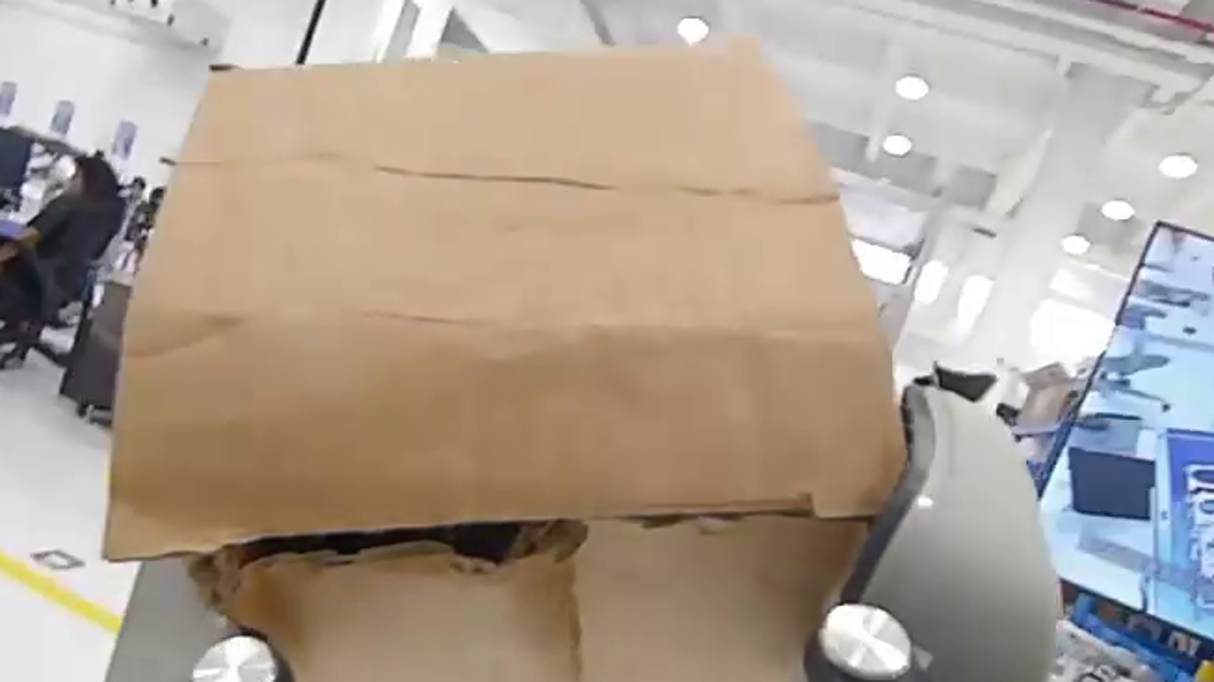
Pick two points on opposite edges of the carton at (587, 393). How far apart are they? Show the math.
Real span ≈ 7.9 cm
Edges: (115, 425), (890, 373)
Apparent span = √((890 - 115)² + (425 - 373)²) = 777 px
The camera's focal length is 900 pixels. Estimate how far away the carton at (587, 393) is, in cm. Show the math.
Distance = focal length · real span / apparent span = 900 · 7.9 / 777 = 9.2 cm
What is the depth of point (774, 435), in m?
0.091
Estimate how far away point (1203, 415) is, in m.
1.841
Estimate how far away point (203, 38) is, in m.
6.382
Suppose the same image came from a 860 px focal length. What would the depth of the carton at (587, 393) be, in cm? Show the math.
Distance = focal length · real span / apparent span = 860 · 7.9 / 777 = 8.7 cm
